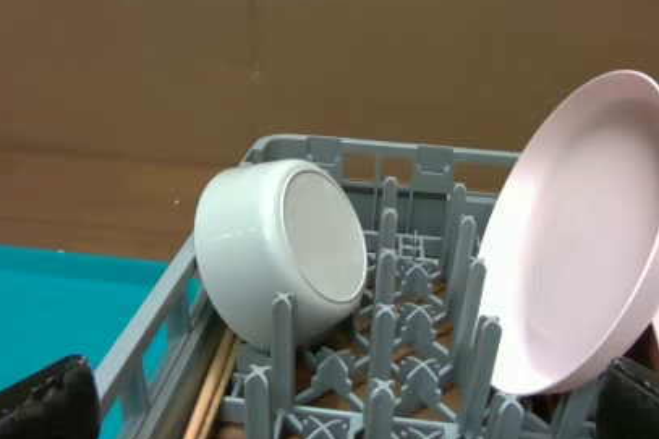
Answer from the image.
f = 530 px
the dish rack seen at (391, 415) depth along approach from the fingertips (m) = 0.079
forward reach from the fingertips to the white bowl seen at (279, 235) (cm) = 16.5
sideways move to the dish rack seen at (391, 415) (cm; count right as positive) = +1.8
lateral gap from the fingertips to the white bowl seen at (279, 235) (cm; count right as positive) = -3.5
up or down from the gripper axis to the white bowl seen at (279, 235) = down
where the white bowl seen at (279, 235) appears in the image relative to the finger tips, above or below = above
